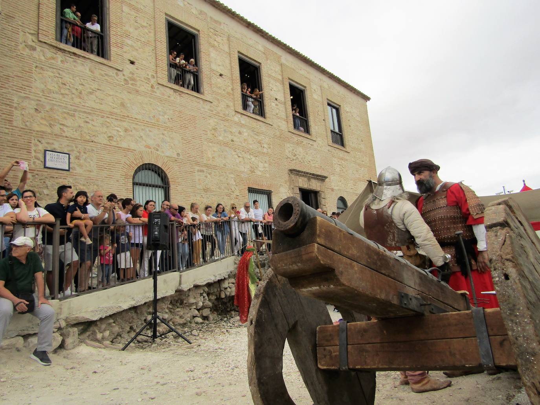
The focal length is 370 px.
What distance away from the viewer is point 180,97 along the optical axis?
1140cm

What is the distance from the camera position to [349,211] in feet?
28.3

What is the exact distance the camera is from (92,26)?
32.5ft

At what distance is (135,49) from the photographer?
10.7 meters

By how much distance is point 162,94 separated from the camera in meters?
11.0

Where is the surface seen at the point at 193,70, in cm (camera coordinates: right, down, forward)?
(-248, -430, 1218)

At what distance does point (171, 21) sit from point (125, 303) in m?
9.33

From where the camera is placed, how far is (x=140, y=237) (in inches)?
270

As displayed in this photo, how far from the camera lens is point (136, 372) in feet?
15.7

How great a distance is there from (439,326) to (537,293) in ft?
1.44

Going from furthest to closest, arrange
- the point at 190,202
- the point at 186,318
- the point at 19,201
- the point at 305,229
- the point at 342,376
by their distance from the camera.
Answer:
the point at 190,202
the point at 186,318
the point at 19,201
the point at 342,376
the point at 305,229

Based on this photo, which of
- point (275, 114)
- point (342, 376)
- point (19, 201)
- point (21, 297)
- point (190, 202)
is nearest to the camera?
point (342, 376)

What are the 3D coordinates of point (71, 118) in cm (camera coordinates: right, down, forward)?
(-473, -201, 888)

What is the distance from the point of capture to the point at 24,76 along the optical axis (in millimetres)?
8383

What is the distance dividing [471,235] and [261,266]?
6.40 meters

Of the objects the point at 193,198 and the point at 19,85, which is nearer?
the point at 19,85

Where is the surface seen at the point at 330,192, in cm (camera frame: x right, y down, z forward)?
(269, -44, 1653)

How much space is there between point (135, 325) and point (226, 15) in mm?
11478

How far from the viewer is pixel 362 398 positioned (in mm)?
2193

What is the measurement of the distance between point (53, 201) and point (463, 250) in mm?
8132

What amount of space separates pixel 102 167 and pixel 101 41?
367 centimetres

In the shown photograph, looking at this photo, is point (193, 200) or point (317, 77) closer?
point (193, 200)

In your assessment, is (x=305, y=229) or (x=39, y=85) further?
(x=39, y=85)
